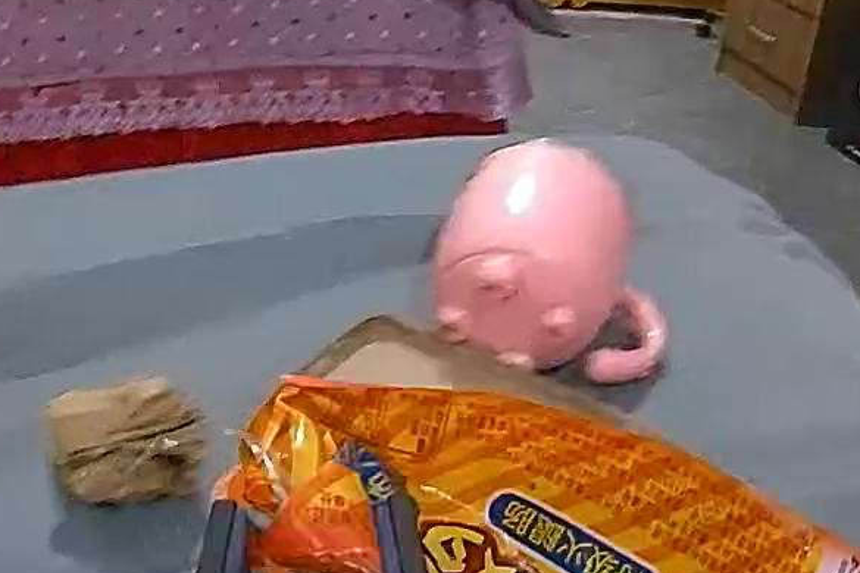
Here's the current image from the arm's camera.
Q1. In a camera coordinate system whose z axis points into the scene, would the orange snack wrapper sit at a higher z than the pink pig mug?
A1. No

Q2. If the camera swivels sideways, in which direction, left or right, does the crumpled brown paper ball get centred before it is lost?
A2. Left

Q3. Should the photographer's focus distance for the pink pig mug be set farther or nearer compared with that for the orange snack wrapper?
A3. Farther

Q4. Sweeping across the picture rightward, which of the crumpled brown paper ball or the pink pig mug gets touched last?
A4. The pink pig mug

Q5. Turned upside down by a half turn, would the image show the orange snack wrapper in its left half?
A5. Yes

